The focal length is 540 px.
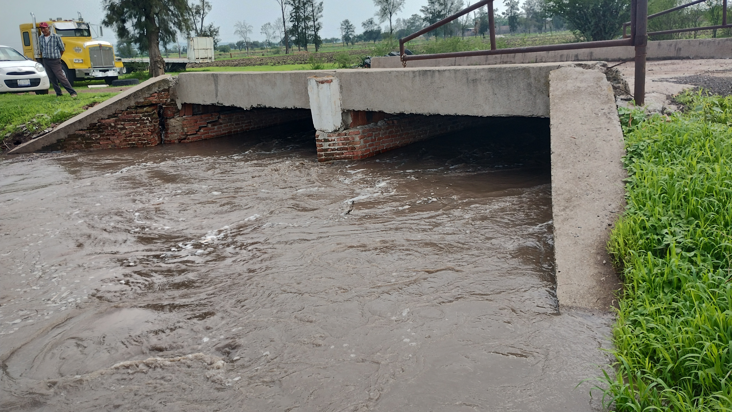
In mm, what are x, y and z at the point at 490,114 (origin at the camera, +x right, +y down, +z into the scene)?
(1516, -1116, 6535)

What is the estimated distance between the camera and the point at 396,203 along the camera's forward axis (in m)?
6.00

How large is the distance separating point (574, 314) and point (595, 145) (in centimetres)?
201

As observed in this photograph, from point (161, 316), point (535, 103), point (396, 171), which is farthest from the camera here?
point (396, 171)

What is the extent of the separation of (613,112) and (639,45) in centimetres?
99

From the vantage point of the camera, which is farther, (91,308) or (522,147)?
(522,147)

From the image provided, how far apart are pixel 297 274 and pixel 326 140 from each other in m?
4.19

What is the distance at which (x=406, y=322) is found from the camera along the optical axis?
11.2 feet

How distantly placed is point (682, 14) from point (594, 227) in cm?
1854

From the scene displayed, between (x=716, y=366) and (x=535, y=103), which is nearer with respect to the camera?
(x=716, y=366)

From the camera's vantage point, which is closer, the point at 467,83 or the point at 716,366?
the point at 716,366

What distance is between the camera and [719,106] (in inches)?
210

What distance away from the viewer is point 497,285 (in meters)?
3.78

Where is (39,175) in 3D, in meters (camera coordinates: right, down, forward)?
(-5.16, -0.48, 8.52)

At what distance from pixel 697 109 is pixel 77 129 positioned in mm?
10372

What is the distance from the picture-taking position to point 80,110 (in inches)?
451

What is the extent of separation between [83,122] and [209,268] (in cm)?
762

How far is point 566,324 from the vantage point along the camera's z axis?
10.5 ft

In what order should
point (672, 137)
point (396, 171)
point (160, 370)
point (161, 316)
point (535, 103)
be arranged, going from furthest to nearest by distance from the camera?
point (396, 171) > point (535, 103) > point (672, 137) > point (161, 316) > point (160, 370)

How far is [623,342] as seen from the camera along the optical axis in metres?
2.84

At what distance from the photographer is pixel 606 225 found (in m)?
3.80

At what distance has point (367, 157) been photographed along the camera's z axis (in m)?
8.30

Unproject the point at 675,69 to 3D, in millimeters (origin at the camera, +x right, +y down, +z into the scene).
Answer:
(4927, -2169, 8586)
